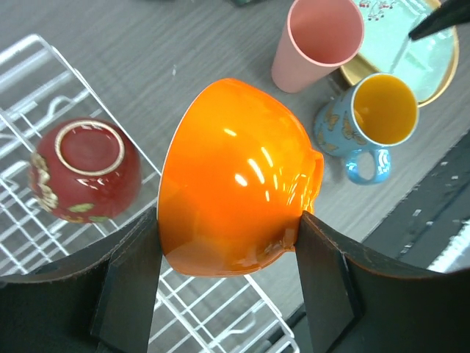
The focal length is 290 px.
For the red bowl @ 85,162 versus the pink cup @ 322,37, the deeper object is the pink cup.
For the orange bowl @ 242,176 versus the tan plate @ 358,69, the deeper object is the tan plate.
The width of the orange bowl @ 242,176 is 8 centimeters.
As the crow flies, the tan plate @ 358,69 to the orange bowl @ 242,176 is 39 centimeters.
